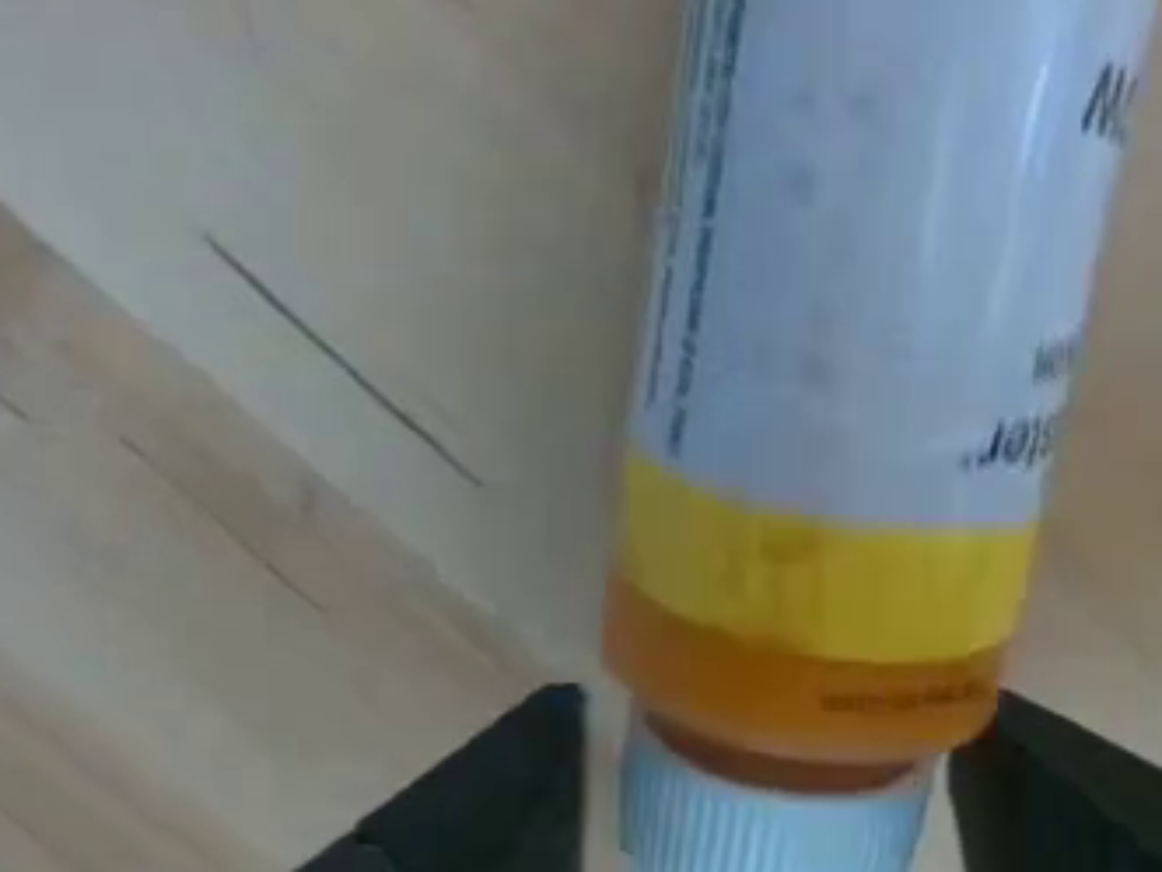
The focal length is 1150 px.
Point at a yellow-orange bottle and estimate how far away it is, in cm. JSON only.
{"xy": [911, 54], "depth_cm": 6.8}
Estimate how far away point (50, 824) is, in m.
0.138
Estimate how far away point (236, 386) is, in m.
0.116
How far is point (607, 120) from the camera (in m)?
0.102
